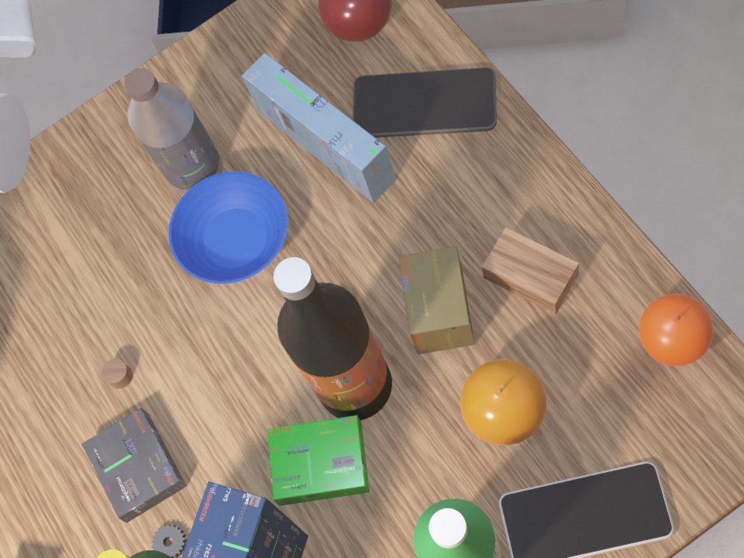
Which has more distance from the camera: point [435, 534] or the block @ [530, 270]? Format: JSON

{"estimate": "block @ [530, 270]"}

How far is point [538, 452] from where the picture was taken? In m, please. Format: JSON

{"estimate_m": 1.22}

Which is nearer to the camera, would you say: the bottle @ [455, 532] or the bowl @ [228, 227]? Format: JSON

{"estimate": "bottle"}

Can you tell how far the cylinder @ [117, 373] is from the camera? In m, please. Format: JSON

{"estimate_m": 1.29}

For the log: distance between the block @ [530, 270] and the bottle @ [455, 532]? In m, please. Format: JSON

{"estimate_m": 0.33}

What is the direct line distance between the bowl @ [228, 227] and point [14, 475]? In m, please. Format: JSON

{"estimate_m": 0.34}

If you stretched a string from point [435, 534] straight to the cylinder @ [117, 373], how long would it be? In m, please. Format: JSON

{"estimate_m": 0.43}

